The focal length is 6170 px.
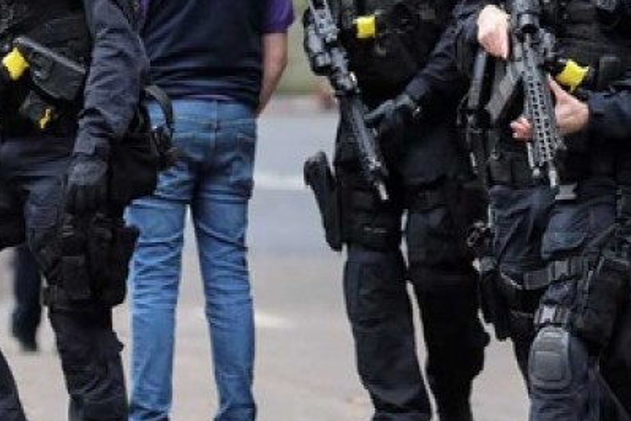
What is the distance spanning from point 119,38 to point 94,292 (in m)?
0.67

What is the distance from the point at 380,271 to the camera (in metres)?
18.6

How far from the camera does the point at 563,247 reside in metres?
15.0

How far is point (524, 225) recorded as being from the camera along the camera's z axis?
50.5 ft

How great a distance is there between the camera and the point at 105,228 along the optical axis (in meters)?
15.7

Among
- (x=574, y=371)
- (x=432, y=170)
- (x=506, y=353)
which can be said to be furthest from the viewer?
(x=506, y=353)

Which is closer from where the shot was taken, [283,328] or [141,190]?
[141,190]

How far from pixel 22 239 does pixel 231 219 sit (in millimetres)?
2395

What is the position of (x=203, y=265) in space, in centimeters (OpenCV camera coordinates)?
(-34, 17, 1886)

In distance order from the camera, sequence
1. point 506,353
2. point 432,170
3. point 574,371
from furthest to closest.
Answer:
point 506,353
point 432,170
point 574,371

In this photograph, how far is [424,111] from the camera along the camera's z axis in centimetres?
1822

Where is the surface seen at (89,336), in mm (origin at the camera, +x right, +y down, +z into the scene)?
(-587, 326, 16012)

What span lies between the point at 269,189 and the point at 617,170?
114 feet

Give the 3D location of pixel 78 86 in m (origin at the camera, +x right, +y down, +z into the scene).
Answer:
(-0.61, -0.32, 15.86)

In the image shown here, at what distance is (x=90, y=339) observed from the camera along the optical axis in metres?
16.0

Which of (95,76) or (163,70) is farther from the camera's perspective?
(163,70)

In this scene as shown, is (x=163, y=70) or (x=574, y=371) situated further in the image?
(x=163, y=70)

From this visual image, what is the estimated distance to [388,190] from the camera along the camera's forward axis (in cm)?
1851

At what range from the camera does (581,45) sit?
15.2 metres

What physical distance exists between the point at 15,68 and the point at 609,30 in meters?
1.63

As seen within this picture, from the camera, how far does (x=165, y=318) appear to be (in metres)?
18.6

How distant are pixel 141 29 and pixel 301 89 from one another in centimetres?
5826

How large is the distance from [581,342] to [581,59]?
0.74m
